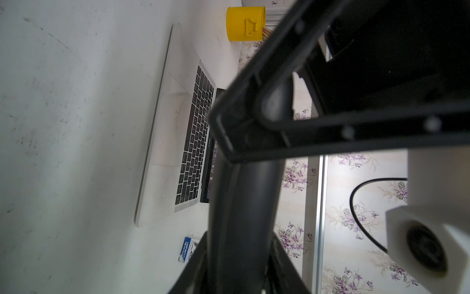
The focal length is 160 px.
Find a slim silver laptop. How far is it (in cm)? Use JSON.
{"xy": [170, 190], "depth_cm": 29.4}
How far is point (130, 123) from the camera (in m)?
0.208
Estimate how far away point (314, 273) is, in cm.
57.2
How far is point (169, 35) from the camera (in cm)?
26.1
